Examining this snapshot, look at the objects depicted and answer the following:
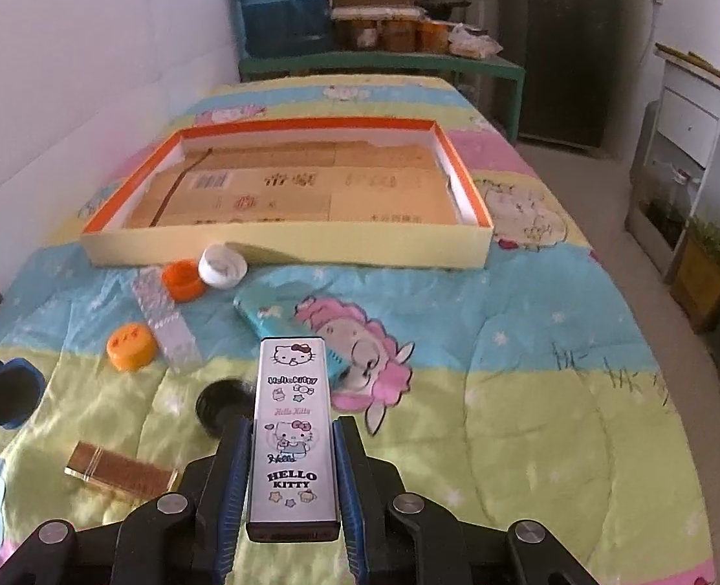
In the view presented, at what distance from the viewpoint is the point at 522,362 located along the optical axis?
0.213 meters

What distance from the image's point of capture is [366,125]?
1.392 ft

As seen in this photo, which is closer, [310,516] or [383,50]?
[310,516]

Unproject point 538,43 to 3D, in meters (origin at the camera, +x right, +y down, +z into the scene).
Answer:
(0.964, -1.269, 1.606)

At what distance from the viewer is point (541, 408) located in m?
0.191

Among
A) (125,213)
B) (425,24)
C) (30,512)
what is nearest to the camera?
(30,512)

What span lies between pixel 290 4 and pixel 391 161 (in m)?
0.876

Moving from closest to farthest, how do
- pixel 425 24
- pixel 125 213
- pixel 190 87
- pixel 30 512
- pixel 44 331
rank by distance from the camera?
pixel 30 512 < pixel 44 331 < pixel 125 213 < pixel 190 87 < pixel 425 24

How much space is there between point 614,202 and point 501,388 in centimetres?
181.8

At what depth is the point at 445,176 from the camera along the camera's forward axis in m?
0.366

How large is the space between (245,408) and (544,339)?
0.177 meters

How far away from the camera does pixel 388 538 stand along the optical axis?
0.234 ft

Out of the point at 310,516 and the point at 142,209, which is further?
the point at 142,209

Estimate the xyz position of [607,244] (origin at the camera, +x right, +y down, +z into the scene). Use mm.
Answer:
(937, -191, 1284)

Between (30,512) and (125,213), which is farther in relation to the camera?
(125,213)

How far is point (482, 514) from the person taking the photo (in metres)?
0.149

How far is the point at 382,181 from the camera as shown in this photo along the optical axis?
1.155ft

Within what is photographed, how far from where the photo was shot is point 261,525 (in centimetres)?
9.1

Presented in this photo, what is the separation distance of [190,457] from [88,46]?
0.497 meters

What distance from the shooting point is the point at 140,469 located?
140 mm

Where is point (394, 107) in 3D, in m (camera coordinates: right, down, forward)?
(0.061, -0.286, 0.572)

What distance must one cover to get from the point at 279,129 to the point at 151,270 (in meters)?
0.258

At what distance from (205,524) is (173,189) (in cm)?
34.7
